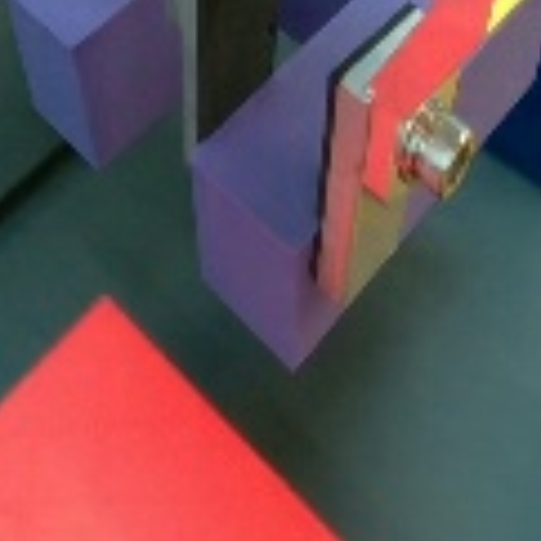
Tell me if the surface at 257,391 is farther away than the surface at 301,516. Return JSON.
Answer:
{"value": true}
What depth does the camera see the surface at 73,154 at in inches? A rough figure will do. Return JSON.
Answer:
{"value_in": 11}
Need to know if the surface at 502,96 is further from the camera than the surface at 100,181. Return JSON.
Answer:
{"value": false}
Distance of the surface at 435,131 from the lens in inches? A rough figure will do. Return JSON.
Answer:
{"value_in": 5}
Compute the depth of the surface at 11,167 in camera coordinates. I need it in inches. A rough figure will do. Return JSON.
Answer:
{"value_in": 10}
